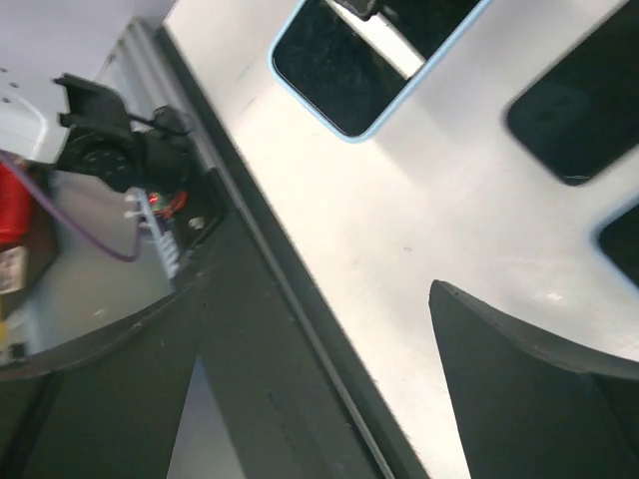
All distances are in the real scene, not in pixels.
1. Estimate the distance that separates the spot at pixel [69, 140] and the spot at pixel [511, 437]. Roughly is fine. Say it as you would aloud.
three hundred eighty-six millimetres
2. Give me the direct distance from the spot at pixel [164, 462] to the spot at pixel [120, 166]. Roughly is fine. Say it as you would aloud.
three hundred forty-five millimetres
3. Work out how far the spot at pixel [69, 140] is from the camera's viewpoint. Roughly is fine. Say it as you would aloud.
three hundred thirty-eight millimetres
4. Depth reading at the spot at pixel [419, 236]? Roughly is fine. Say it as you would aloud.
three hundred six millimetres
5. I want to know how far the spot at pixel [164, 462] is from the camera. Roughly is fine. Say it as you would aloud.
one hundred ten millimetres
